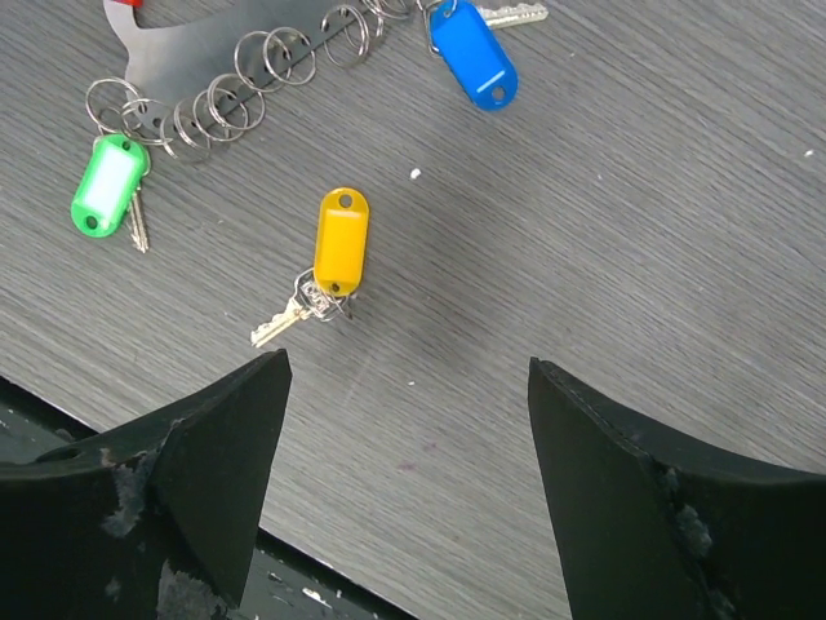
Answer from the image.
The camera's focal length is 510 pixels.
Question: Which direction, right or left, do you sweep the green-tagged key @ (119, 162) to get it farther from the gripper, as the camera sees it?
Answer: left

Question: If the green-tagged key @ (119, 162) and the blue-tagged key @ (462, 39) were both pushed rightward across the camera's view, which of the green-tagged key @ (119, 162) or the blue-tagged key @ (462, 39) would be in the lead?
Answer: the blue-tagged key

